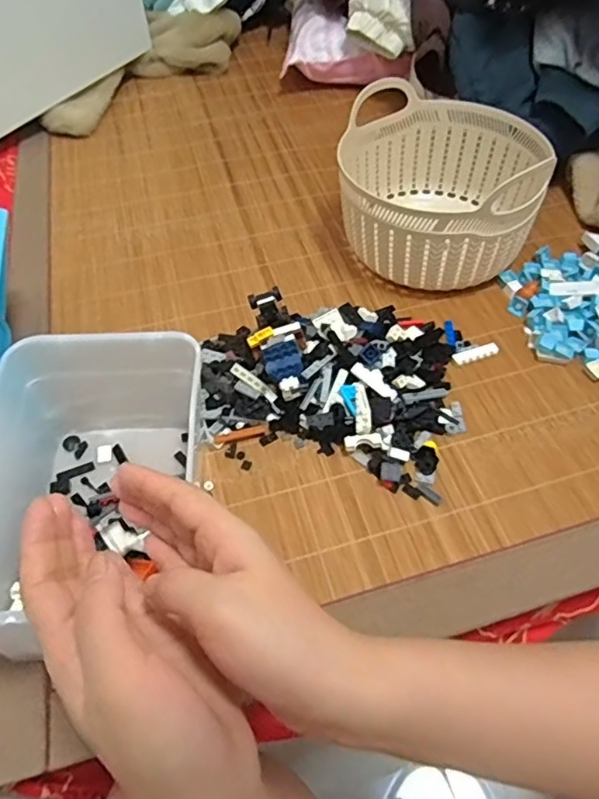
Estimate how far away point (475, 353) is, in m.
0.577
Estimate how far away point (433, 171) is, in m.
0.598
